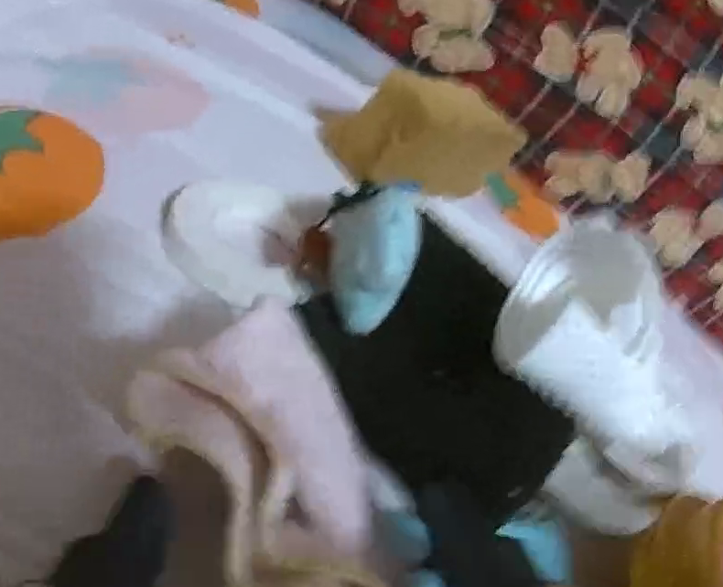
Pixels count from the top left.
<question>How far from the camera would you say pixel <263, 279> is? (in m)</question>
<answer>Roughly 0.188 m.</answer>
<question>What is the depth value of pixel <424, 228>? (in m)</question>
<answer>Roughly 0.190 m.</answer>
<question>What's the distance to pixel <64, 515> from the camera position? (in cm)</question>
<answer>Roughly 10.5 cm.</answer>
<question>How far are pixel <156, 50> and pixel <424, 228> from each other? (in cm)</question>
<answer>Roughly 19.6 cm.</answer>
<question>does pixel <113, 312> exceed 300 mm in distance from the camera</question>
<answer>No.</answer>
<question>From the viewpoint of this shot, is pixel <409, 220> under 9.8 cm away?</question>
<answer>No.</answer>
